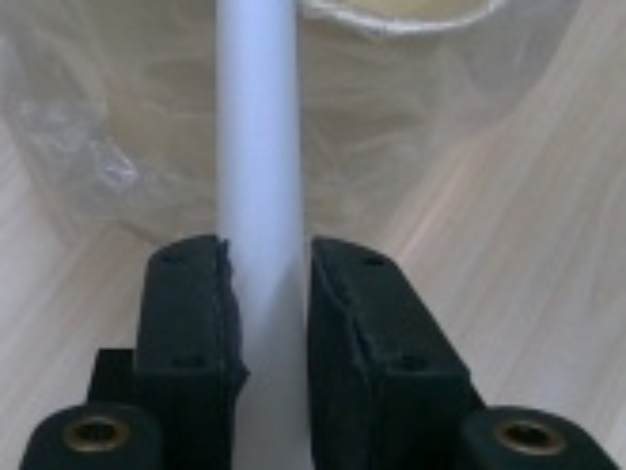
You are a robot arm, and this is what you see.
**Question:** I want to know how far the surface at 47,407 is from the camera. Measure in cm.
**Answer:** 25.6 cm

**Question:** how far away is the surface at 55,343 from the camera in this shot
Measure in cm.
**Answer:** 26.7 cm

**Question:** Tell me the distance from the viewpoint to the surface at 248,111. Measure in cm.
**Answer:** 12.5 cm

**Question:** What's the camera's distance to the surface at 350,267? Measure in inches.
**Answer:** 4.0 in

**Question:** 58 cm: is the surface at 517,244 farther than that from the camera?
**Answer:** no

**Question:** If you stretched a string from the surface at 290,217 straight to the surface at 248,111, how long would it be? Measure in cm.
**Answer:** 1.8 cm

